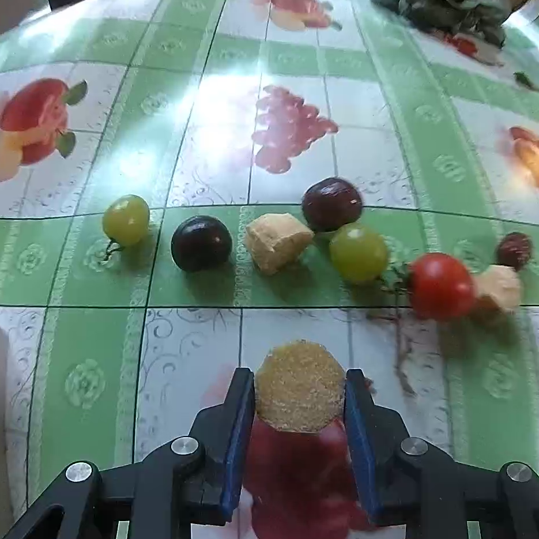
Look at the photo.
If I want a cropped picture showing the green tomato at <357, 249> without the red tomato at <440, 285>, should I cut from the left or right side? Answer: right
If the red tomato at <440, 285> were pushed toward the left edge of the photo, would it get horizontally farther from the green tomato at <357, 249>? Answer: no
